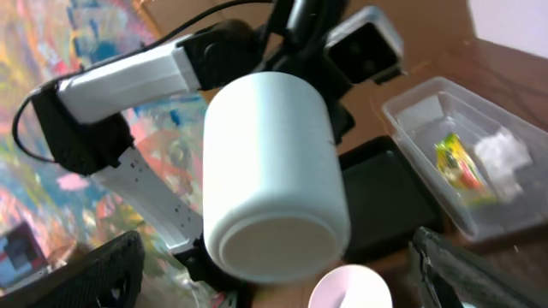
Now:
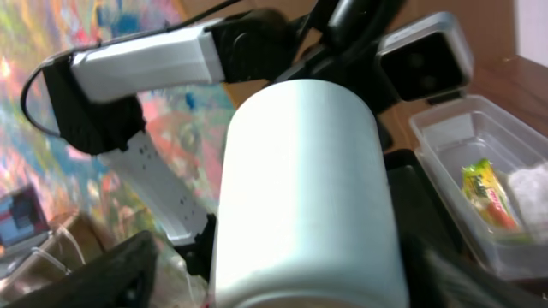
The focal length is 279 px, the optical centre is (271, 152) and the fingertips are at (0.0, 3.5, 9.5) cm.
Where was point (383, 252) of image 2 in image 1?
[328, 186]
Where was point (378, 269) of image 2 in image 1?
[325, 197]
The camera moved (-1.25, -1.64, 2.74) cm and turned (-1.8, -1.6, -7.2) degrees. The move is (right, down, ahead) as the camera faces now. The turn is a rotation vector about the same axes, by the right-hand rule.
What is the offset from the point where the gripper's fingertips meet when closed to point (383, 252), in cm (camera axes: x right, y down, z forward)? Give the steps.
Same point in image 1: (328, 186)
Lens distortion: small
Corrected for the turn = (328, 186) rotated by (1.8, 1.6, 7.2) degrees = (332, 185)
Parallax in y = 185 - 252 = -67 px
Pixels from centre = 185 - 152 = 33 px
Depth = (focal length · move down - pixels from centre · move ahead) / parallax = (279 · (-1.64) - 33 · 2.74) / (-67) = (-457.56 - 90.42) / (-67) = -547.98 / (-67) = 8.2 cm
Right of the camera = (x - centre x) · depth / focal length = (383 - 271) · 8.2 / 279 = 3.3 cm
Down from the camera = (y - centre y) · depth / focal length = (252 - 152) · 8.2 / 279 = 2.9 cm
From the fingertips = (right, down, depth) - fingertips = (3.3, 2.9, 8.2) - (0.0, 3.5, 9.5) = (3.3, -0.6, -1.3) cm
Would the fingertips close on that exact spot? maybe
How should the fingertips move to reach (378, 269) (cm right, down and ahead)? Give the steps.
Same point in image 1: (325, 197)
Lens distortion: small
Corrected for the turn = (325, 197) rotated by (1.8, 1.6, 7.2) degrees = (327, 195)
Parallax in y = 195 - 269 = -74 px
Pixels from centre = 195 - 152 = 43 px
Depth = (focal length · move down - pixels from centre · move ahead) / parallax = (279 · (-1.64) - 43 · 2.74) / (-74) = (-457.56 - 117.82) / (-74) = -575.38 / (-74) = 7.8 cm
Right of the camera = (x - centre x) · depth / focal length = (378 - 271) · 7.8 / 279 = 3.0 cm
Down from the camera = (y - centre y) · depth / focal length = (269 - 152) · 7.8 / 279 = 3.3 cm
From the fingertips = (right, down, depth) - fingertips = (3.0, 3.3, 7.8) - (0.0, 3.5, 9.5) = (3.0, -0.2, -1.7) cm
Would the fingertips close on that exact spot? maybe
